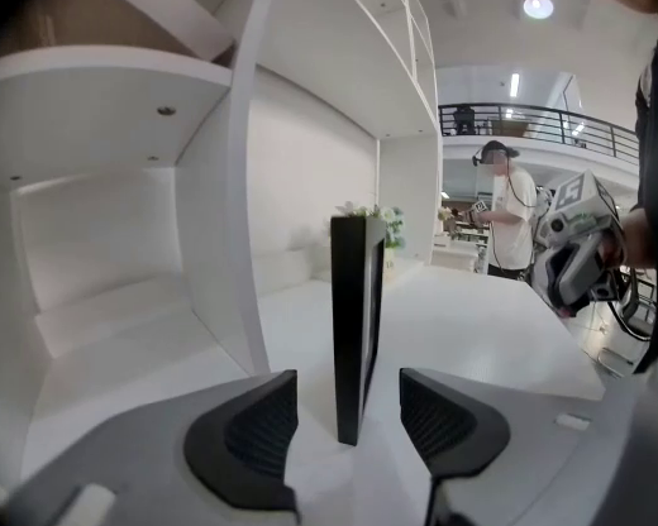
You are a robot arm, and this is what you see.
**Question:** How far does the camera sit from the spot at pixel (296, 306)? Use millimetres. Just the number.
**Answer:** 352

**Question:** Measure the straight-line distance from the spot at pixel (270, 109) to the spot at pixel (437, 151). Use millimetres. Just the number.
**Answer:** 581

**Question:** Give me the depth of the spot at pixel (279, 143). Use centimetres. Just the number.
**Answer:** 41.7

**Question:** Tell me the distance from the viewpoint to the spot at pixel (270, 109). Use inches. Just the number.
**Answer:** 14.9

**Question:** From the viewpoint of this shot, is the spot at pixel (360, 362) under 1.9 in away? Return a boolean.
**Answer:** False

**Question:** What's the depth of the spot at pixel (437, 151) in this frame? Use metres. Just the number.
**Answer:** 0.599

